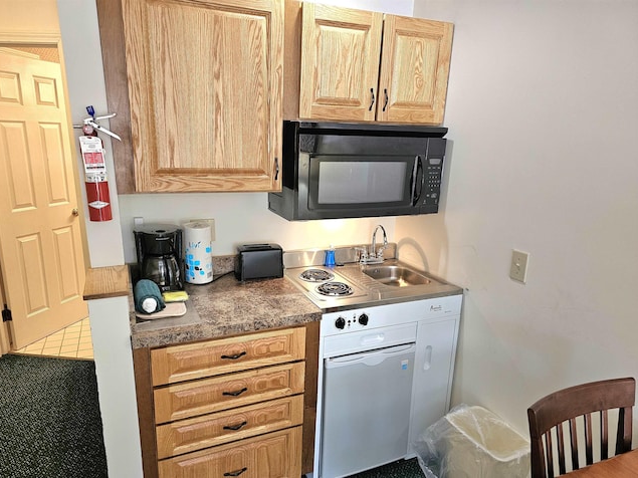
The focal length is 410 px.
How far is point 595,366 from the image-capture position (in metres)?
1.43

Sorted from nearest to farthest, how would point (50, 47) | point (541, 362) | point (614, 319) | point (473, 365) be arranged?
point (614, 319) → point (541, 362) → point (473, 365) → point (50, 47)

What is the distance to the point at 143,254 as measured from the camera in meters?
1.76

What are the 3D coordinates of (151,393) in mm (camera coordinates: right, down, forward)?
(-602, 553, 1465)

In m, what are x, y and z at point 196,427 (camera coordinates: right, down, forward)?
(-0.47, 0.72, 1.56)

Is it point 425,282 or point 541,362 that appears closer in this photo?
point 541,362

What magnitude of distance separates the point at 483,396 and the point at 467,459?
0.33 metres

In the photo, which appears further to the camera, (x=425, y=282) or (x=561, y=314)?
(x=425, y=282)

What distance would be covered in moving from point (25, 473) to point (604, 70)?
2.87 m

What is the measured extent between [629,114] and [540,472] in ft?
3.56

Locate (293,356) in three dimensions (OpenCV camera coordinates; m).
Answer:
(-0.10, 0.48, 1.66)

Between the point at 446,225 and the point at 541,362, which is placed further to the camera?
the point at 446,225

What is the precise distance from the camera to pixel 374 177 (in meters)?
1.85

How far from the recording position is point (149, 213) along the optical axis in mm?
1891

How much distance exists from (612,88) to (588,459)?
1.13 metres

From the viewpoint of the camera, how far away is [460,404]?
200 cm

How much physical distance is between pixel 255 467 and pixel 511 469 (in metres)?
1.02

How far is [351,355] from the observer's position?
1.76 meters

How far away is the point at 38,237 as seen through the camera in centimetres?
298

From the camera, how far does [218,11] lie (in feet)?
4.87

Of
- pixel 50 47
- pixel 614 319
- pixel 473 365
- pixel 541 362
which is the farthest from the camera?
pixel 50 47

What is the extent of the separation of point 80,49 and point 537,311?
1906mm

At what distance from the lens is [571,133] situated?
4.72 feet
